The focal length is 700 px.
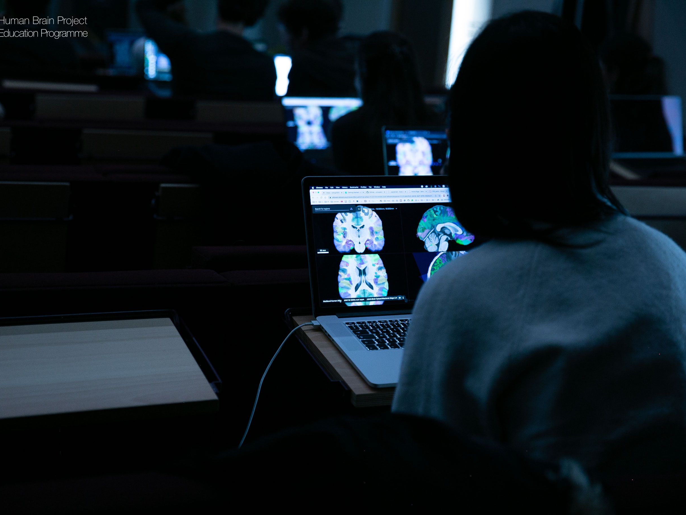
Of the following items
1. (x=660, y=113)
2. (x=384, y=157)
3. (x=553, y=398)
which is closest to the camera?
(x=553, y=398)

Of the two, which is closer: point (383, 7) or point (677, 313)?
point (677, 313)

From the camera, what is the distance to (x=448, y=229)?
1.56 m

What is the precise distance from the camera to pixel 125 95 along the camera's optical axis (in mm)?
3914

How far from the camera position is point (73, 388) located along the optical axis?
3.37 ft

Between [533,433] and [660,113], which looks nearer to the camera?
[533,433]

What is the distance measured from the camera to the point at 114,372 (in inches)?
42.8

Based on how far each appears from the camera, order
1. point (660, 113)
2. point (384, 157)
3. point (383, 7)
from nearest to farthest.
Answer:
point (384, 157), point (660, 113), point (383, 7)

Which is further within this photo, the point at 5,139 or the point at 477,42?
the point at 5,139

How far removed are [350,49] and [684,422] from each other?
12.2ft

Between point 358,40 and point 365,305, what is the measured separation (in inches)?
137

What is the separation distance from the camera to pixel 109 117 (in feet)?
12.1

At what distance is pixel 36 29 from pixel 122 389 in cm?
450

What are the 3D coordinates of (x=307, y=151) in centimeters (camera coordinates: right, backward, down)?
(-18, -345, -52)

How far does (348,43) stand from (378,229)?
3085 mm

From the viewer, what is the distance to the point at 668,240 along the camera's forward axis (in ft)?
2.78

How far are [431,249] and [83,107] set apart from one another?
2.75 meters

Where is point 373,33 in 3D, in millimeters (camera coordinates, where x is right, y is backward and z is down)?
(119, -2745, -879)

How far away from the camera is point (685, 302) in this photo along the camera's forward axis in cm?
81

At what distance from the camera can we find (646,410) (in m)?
0.79

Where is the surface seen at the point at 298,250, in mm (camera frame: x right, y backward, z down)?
(-114, -1807, -19)

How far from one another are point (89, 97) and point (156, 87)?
3.52m

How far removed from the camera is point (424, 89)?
537cm
